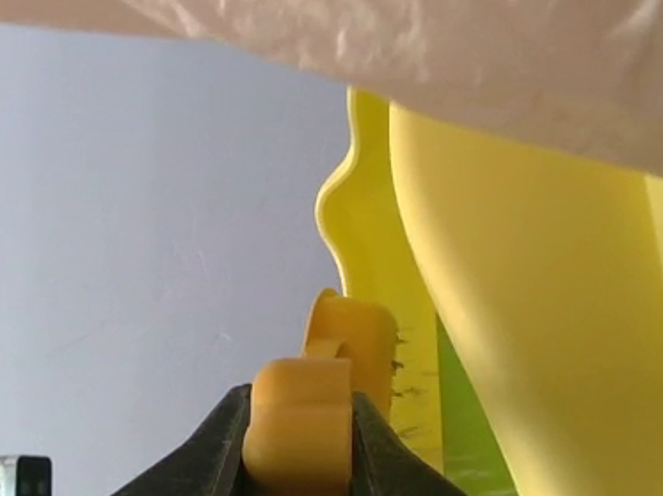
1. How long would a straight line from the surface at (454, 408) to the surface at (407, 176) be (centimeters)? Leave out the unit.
27.0
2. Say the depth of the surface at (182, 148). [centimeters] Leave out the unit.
82.1
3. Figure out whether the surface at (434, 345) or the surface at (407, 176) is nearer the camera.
surface at (407, 176)
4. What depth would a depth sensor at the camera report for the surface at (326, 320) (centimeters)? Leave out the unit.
14.9
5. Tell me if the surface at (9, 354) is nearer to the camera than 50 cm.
No.
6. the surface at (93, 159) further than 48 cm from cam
Yes.
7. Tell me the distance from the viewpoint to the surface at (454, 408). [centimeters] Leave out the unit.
43.3
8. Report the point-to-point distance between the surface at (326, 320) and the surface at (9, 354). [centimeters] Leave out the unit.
72.3
